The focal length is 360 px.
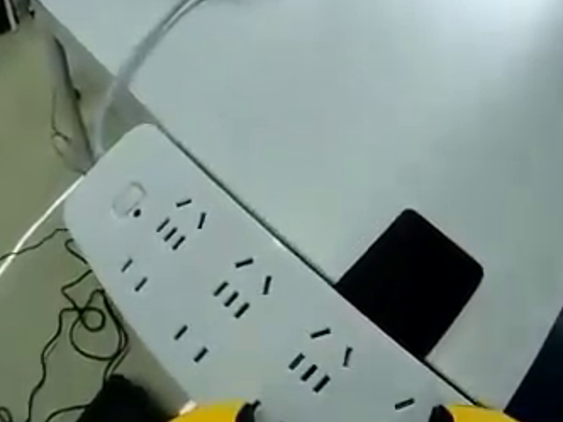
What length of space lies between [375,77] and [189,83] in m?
0.120

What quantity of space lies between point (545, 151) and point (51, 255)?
129.1 cm

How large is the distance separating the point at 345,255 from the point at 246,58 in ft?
0.500

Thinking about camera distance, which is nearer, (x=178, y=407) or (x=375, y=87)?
(x=375, y=87)

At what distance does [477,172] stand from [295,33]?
161 mm

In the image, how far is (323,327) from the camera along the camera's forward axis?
12.9 centimetres

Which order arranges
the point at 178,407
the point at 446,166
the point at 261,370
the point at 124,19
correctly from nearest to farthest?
the point at 261,370, the point at 446,166, the point at 124,19, the point at 178,407

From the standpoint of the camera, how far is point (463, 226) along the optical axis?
15.8 centimetres

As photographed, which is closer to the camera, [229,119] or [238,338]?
[238,338]

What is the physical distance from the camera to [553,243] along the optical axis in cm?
14.9

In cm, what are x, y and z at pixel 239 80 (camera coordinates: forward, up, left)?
(21.6, 8.3, 2.8)

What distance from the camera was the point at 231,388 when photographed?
12.4cm

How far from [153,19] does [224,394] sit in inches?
11.75

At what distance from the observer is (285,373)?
0.405ft

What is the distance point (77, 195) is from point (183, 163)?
0.066m

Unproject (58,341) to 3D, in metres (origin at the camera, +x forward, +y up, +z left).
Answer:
(0.891, -0.372, 0.707)

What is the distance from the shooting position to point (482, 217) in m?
0.159

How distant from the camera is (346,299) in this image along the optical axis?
146 millimetres

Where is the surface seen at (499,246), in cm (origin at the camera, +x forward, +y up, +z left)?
(15.1, -1.6, -10.7)

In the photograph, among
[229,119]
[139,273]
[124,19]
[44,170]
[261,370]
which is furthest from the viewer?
[44,170]

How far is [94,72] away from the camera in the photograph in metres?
0.269

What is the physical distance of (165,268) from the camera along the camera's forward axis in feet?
0.487

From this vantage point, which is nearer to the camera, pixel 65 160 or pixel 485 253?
pixel 485 253
